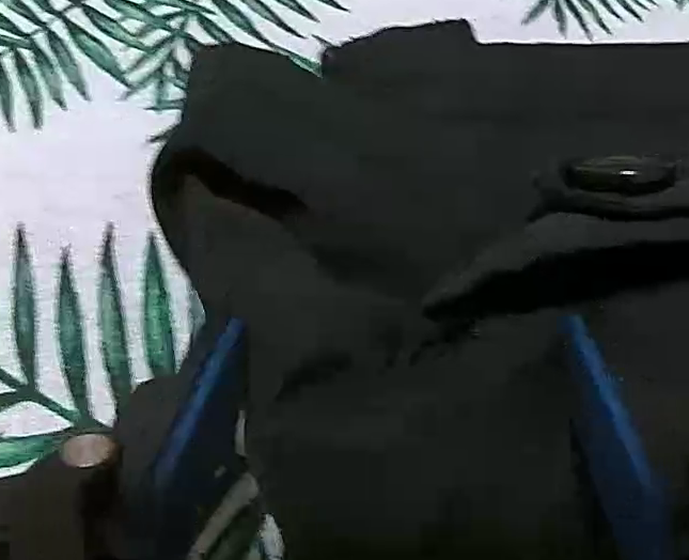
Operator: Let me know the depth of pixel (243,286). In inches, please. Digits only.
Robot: 5.3
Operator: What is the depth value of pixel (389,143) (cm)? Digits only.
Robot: 15.7
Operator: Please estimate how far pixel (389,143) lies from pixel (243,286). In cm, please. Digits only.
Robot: 5.2
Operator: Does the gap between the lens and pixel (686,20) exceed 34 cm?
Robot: no
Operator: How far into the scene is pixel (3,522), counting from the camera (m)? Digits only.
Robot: 0.070
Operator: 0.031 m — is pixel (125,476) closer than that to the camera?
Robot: no
